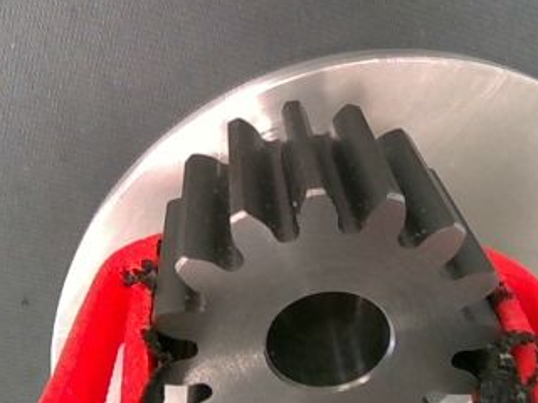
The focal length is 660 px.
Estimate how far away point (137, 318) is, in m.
0.079
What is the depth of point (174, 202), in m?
0.097
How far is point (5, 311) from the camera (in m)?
0.135
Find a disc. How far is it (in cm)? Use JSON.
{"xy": [506, 116], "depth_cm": 12.6}
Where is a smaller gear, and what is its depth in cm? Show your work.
Location: (258, 277)
Opposite edges: (163, 334), (468, 229)
Size in pixels = √((468 - 163)² + (334 - 229)²) = 323 px
Physical size ≈ 3.8 cm
Distance from the camera = focal length × physical size / size in pixels = 660 × 3.8 / 323 = 7.8 cm
